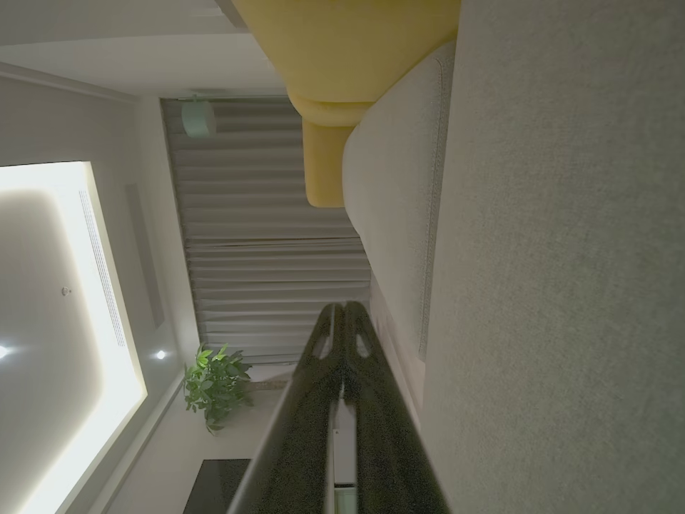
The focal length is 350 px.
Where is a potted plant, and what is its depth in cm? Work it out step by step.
Position in the image: (215, 385)
Opposite edges: (187, 406), (242, 362)
Apparent size = sqrt((242 - 187)^2 + (406 - 362)^2) = 70 px
Actual size ≈ 71.6 cm
Distance from the camera = focal length * actual size / apparent size = 350 * 71.6 / 70 = 358.0 cm
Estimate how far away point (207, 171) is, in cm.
352.8
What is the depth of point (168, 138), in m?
3.409
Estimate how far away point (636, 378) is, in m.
0.134
